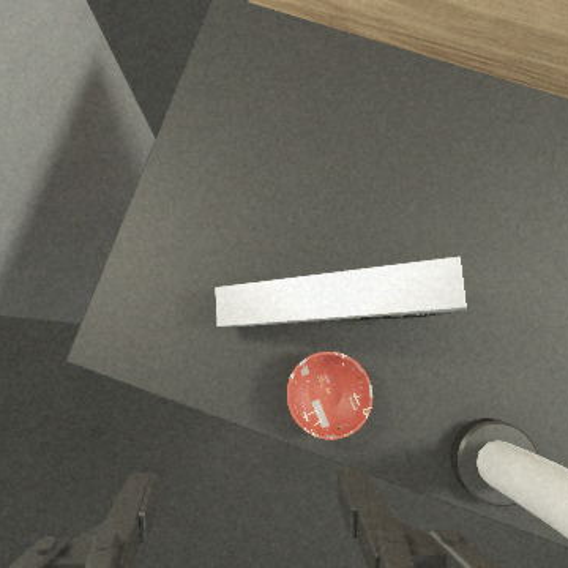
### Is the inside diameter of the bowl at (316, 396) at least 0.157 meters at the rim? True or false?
false

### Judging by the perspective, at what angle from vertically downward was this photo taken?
9 degrees

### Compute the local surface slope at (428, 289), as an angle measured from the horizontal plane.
26 degrees

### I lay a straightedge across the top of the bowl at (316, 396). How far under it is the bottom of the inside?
0.031 meters

